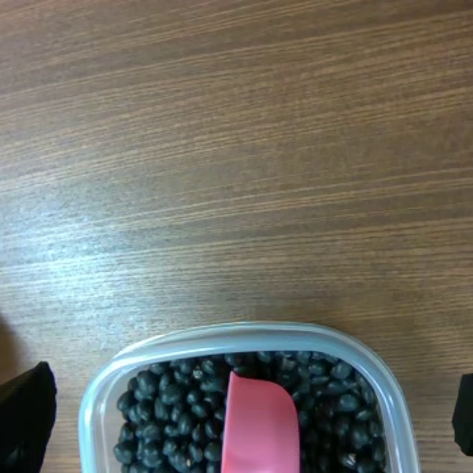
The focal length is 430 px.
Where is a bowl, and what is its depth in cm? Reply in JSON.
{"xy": [238, 337], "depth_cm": 19.9}
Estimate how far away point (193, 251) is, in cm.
28.0
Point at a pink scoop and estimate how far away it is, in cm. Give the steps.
Location: (262, 421)
Edge pixels: (225, 423), (297, 423)
Apparent span = 297 - 225 = 72 px
True span ≈ 3.4 cm
Distance from the camera = focal length · true span / apparent span = 430 · 3.4 / 72 = 20.3 cm
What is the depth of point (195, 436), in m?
0.209
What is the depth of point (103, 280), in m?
0.297
